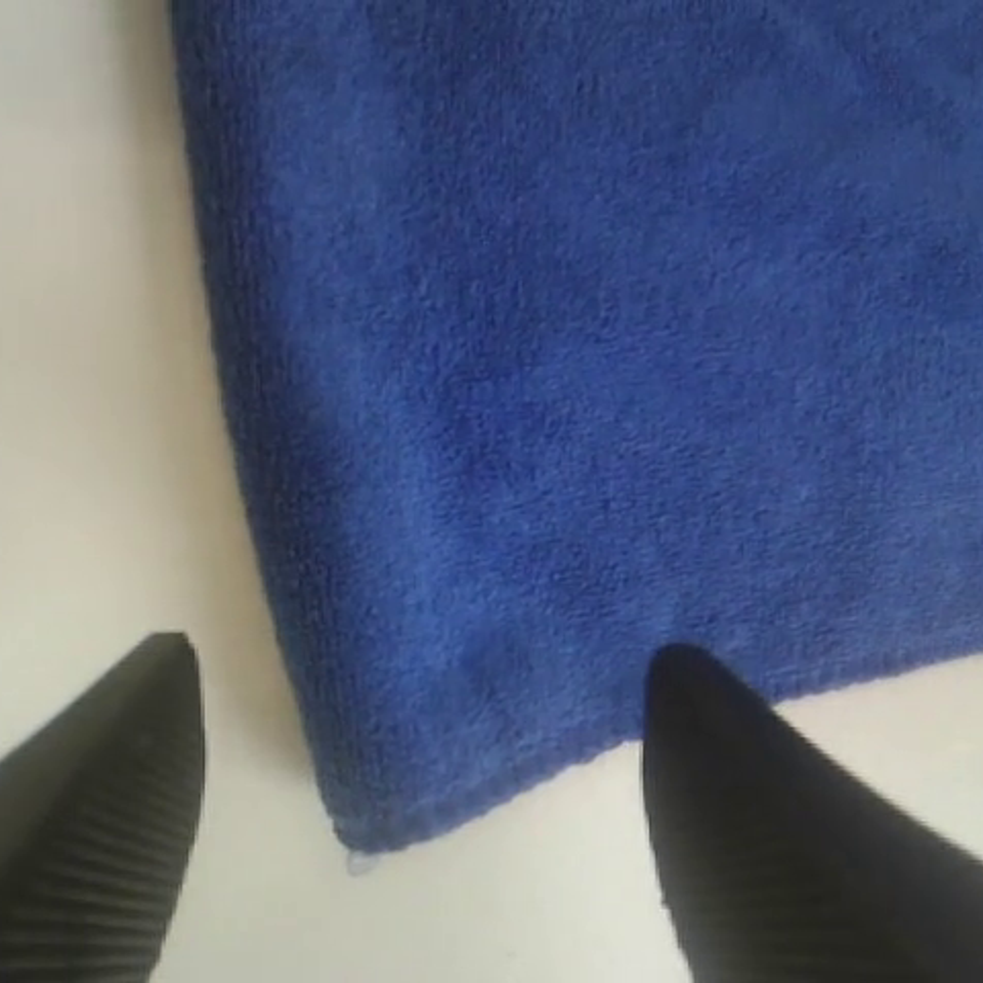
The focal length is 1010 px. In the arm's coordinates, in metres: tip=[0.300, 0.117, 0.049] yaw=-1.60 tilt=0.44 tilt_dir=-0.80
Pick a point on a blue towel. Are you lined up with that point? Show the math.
Blue towel: pixel (648, 322)
Spot straight below the gripper: (355, 655)
Error right in the image: about 0.053 m
Error up in the image: about 0.052 m
Image right, in the arm's axes = (cos(yaw), sin(yaw)) = (cos(-1.60), sin(-1.60)) = (-0.029, -1.000)
Image up, in the arm's axes = (-sin(yaw), cos(yaw)) = (1.000, -0.029)
Move = error right * image right + error up * image up = 0.053 * (-0.029, -1.000) + 0.052 * (1.000, -0.029) = (0.050, -0.055) m
New position = tip + move = (0.300, 0.117) + (0.050, -0.055) = (0.350, 0.062) m
Distance to move = sqrt(0.050^2 + (-0.055)^2) = 0.074 m
Lined up (within 0.02 m)? 0.074 >= 0.02, so no
